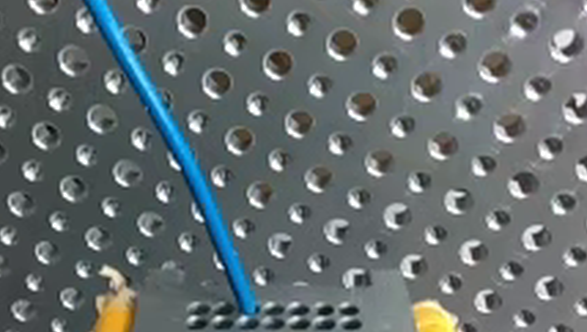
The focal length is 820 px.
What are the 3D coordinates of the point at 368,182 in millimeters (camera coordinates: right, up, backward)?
(24, -5, -265)

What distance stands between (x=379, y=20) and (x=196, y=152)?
0.234 feet

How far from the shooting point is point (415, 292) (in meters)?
0.28

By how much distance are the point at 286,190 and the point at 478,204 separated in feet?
0.20

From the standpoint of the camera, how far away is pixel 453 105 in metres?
0.25

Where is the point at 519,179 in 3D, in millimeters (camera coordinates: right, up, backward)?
(72, -4, -265)

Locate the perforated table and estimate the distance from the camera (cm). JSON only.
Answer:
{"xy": [569, 58], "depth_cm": 24.4}

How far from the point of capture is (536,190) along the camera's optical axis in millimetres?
262

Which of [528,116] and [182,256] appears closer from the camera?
[528,116]

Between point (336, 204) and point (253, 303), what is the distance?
0.504ft

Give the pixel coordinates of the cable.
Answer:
(146, 91)

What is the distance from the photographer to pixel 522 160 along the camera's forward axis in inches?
10.14

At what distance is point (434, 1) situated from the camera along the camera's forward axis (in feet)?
0.78

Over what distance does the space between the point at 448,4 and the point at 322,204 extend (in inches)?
2.93

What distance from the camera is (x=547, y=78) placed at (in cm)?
24.6

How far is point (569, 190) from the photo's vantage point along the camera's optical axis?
0.26 metres

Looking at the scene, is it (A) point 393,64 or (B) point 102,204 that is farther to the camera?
(B) point 102,204

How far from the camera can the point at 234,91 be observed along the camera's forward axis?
0.25 meters
